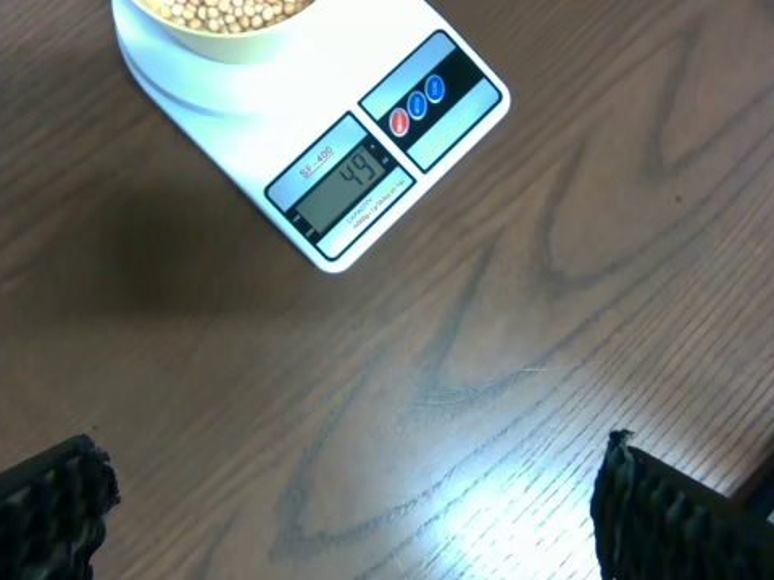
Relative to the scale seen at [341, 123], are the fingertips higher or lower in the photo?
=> lower
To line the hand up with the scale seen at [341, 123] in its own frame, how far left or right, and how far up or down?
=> 0.9 centimetres to the left / 2.8 centimetres up
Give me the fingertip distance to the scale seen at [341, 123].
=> 23.5 centimetres
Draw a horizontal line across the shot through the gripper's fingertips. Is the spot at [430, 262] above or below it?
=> above
